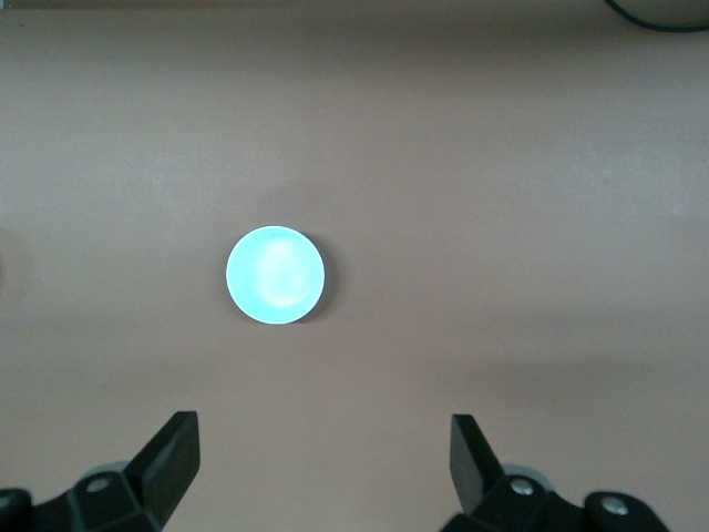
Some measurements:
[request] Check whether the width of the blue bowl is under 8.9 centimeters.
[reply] no
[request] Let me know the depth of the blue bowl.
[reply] 55.3 centimeters
